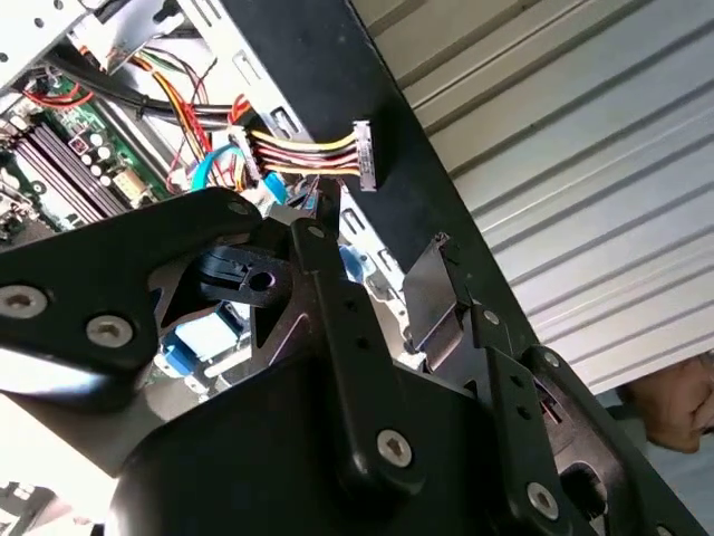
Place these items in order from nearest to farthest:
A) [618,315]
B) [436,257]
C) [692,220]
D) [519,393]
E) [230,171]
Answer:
[519,393]
[436,257]
[230,171]
[692,220]
[618,315]

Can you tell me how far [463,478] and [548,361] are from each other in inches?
2.22

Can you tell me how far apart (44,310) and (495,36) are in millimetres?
315

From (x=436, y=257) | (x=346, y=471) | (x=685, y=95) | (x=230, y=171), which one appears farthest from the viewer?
(x=685, y=95)

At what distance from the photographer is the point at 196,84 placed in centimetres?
29.4

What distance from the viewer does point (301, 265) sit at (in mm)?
100

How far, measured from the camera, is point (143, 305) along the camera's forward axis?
0.071 metres

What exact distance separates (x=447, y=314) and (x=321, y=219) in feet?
0.149

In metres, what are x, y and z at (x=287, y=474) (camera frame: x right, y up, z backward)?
(-0.009, -0.029, -0.061)

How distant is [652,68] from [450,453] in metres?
0.340

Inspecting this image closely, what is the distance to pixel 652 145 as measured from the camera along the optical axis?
329 millimetres

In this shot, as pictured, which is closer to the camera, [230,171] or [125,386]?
[125,386]

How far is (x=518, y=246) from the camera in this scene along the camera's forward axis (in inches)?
14.64

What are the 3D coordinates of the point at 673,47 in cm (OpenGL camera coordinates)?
(21.5, 14.8, -29.6)

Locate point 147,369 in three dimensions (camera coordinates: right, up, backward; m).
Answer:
(-0.031, -0.015, -0.065)

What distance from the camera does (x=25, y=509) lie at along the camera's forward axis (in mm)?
355

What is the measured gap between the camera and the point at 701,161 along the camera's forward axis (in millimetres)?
334

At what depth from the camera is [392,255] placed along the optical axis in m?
0.186

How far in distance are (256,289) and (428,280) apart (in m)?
0.060

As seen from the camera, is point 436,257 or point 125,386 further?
point 436,257

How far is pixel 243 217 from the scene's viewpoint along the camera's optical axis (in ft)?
0.343
